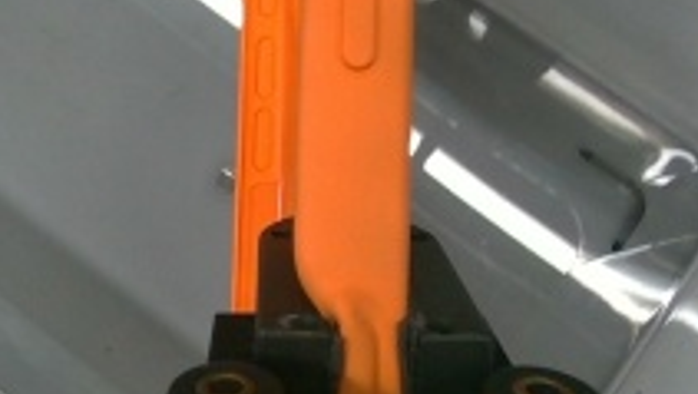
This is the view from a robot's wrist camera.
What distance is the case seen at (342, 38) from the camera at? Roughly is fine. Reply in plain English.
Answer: The case seen at (342, 38) has a depth from the camera of 8 centimeters.
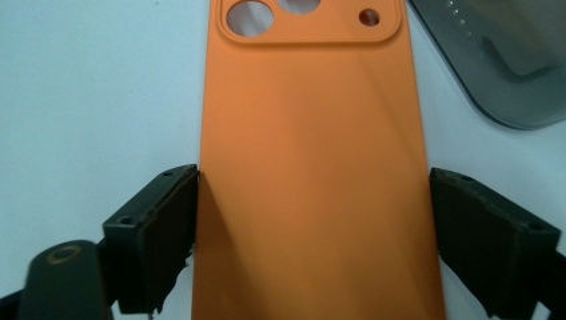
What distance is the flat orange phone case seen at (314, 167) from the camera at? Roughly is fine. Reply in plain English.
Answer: The flat orange phone case seen at (314, 167) has a depth from the camera of 8 centimeters.
